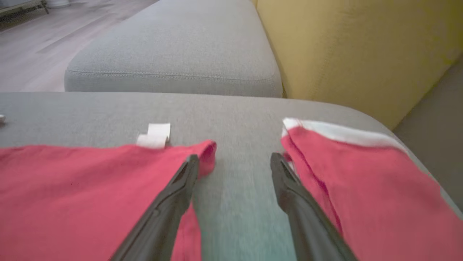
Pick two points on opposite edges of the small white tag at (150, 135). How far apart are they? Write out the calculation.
True size ~ 3.4 cm
Edge pixels: (138, 135), (169, 135)
Apparent size = 169 - 138 = 31 px
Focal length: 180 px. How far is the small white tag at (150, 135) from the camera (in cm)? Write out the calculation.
Distance from the camera = focal length * true size / apparent size = 180 * 3.4 / 31 = 19.7 cm
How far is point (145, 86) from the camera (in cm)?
40.3
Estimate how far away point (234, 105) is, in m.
0.275
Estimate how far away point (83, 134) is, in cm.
19.7
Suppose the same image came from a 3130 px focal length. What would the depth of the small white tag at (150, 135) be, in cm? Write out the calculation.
Distance from the camera = focal length * true size / apparent size = 3130 * 3.4 / 31 = 343.3 cm
